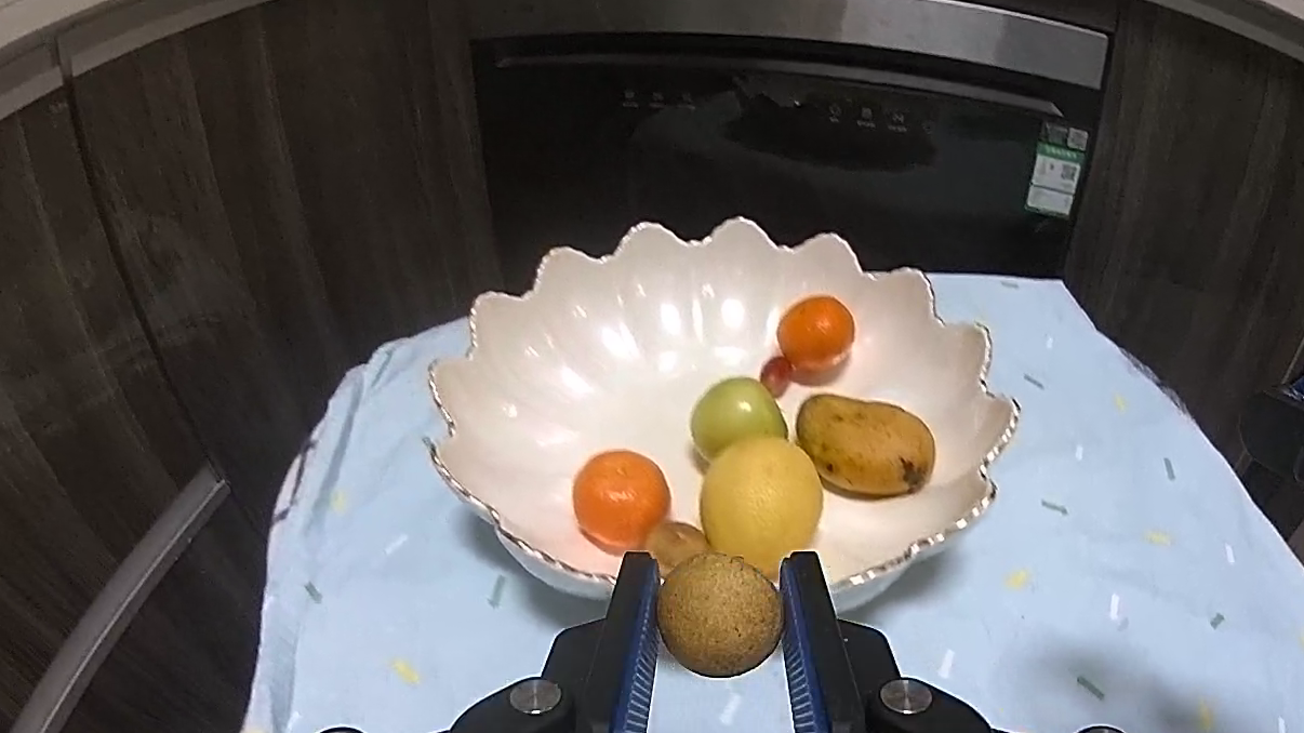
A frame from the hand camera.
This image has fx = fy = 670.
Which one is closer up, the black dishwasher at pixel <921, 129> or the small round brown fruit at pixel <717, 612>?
The small round brown fruit
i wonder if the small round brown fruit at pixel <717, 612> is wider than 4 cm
No
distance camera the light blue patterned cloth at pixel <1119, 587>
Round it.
28 cm
